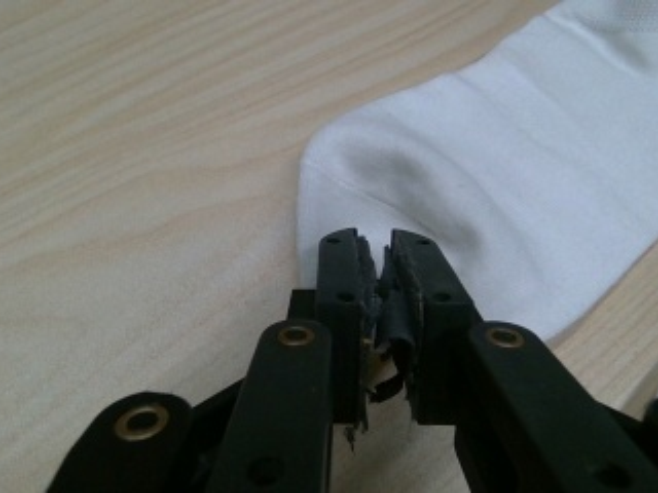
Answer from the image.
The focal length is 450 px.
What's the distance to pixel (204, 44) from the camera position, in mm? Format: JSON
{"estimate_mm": 154}
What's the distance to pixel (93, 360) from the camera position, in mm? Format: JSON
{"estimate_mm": 104}
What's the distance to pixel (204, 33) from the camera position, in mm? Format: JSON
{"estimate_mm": 157}
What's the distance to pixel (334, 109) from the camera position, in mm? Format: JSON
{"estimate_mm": 144}
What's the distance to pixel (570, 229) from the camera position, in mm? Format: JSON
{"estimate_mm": 129}
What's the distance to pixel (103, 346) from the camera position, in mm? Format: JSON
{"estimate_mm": 106}
